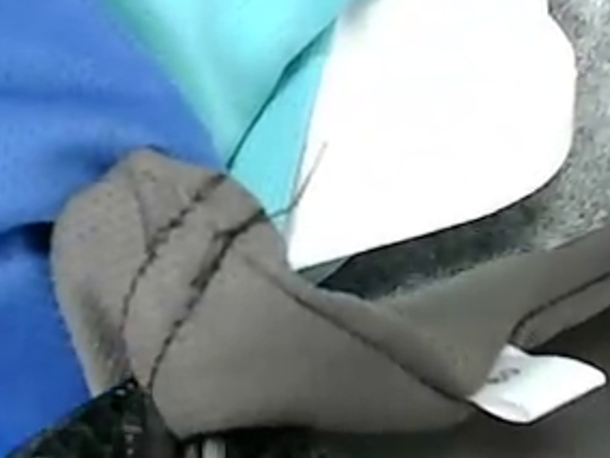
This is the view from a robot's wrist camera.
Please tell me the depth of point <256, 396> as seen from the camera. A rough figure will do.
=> 12 cm.
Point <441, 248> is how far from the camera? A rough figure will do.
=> Around 17 cm.
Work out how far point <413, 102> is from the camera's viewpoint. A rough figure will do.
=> Estimated at 15 cm.
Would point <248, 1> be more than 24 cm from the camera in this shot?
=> no
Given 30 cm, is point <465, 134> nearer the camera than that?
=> yes
